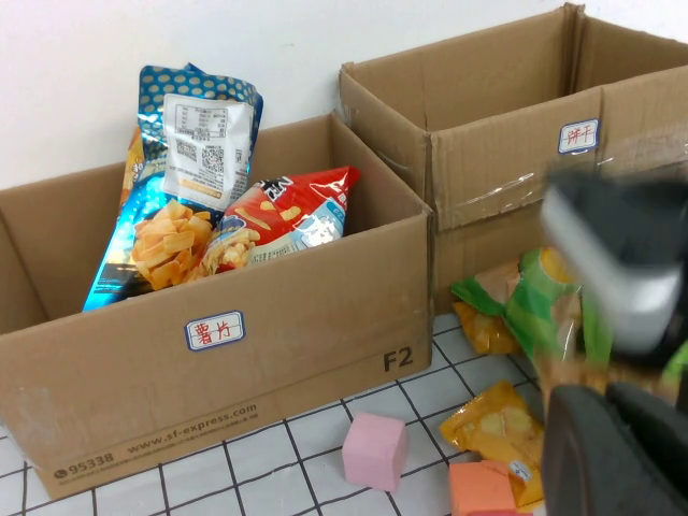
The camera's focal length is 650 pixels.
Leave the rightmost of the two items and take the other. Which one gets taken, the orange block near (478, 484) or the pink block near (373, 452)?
the pink block
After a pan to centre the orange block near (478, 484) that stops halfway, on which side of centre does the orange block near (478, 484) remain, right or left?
right
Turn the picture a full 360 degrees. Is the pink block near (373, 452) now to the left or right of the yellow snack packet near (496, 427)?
left
